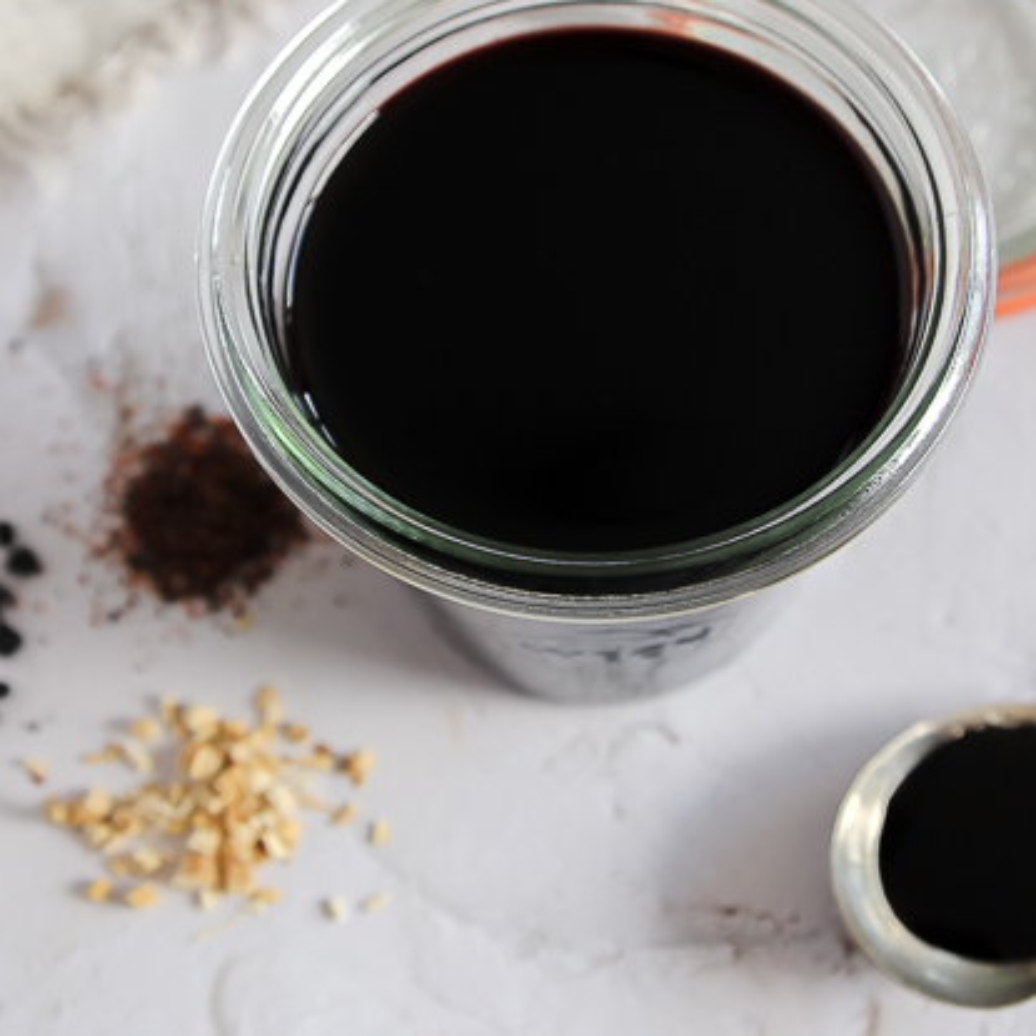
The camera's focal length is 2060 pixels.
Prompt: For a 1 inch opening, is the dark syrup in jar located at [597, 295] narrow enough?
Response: no

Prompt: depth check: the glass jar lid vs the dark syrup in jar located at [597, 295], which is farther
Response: I'd go with the glass jar lid.

